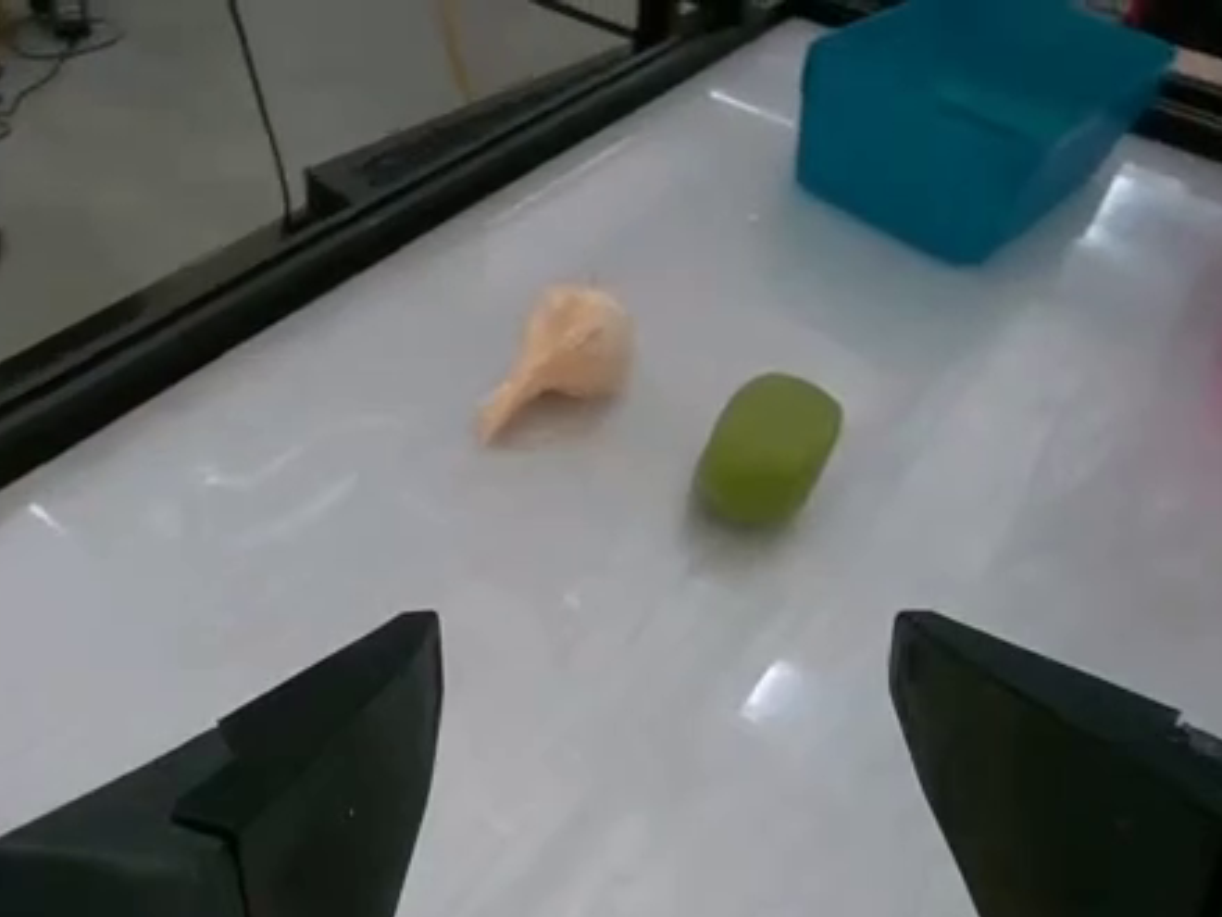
End to end, the lime @ (767, 443) spans about 0.057 m.
The distance between the lens and the lime @ (767, 443) is 0.292 m.
In reality, the lime @ (767, 443) is 0.037 m wide.
As the crow flies, the lime @ (767, 443) to the garlic bulb @ (565, 354) is 0.081 m.
